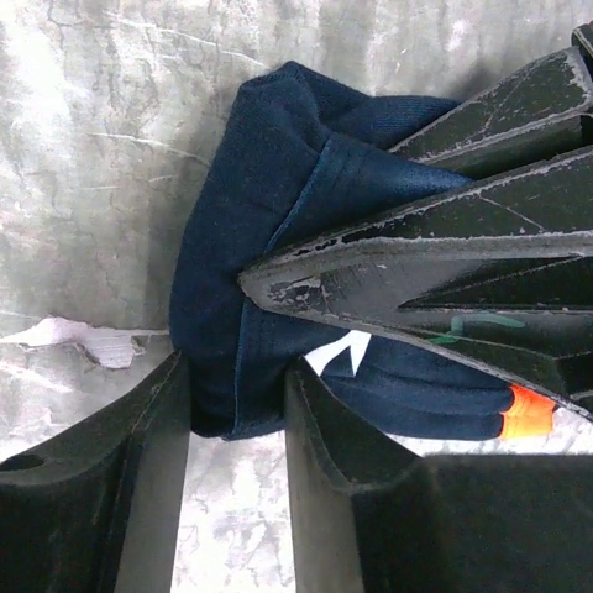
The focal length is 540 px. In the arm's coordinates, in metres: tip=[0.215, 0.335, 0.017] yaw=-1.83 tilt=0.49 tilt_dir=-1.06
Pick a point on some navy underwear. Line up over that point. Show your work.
Navy underwear: pixel (268, 185)
Where the gripper would land: (236, 361)
Offset right in the picture ≈ 0.003 m
Offset up in the picture ≈ 0.057 m
Picture right, in the arm's axes = (cos(yaw), sin(yaw)) = (cos(-1.83), sin(-1.83)) = (-0.256, -0.967)
Picture up, in the arm's axes = (-sin(yaw), cos(yaw)) = (0.967, -0.256)
Move = offset right × picture right + offset up × picture up = 0.003 × (-0.256, -0.967) + 0.057 × (0.967, -0.256) = (0.054, -0.017) m
New position = tip + move = (0.215, 0.335) + (0.054, -0.017) = (0.269, 0.318) m
Length of the move = √(0.054² + (-0.017)²) = 0.057 m
Already lined up (within 0.02 m)? 0.057 ≥ 0.02, so no
